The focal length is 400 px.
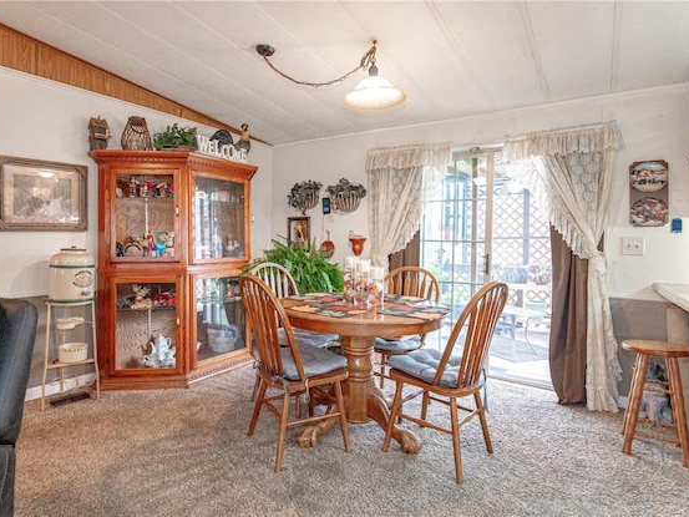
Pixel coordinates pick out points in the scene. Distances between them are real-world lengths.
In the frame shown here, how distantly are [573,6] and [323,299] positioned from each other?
2040 millimetres

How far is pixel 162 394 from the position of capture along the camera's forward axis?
295cm

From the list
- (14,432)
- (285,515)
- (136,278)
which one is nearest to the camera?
(14,432)

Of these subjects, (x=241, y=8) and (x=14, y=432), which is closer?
(x=14, y=432)

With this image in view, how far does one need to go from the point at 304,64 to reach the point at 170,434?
248cm

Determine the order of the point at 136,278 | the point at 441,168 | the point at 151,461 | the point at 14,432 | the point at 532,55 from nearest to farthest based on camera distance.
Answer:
the point at 14,432 < the point at 151,461 < the point at 532,55 < the point at 136,278 < the point at 441,168

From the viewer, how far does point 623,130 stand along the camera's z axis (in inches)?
116

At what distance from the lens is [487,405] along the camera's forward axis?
2.90 metres

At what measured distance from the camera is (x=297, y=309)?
2.27 m

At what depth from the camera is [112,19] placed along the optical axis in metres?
2.37

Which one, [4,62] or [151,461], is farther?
[4,62]

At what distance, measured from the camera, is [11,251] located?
2.72 meters

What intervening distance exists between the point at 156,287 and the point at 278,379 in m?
1.70

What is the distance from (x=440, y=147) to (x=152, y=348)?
2960 millimetres

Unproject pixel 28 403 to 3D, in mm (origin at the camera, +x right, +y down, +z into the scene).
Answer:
(-2205, 1006, 2705)

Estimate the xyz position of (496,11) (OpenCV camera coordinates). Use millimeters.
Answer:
(756, -1235, 2065)

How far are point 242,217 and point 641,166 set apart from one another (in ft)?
10.2

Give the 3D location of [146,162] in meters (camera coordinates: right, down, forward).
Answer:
(-1.54, -0.75, 3.06)

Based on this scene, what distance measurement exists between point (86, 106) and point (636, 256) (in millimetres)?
4201

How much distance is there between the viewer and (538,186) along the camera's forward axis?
3175 mm

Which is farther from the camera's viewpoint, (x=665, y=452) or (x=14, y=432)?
(x=665, y=452)

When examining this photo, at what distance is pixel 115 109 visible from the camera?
320 centimetres

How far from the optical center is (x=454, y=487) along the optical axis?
1.90 metres
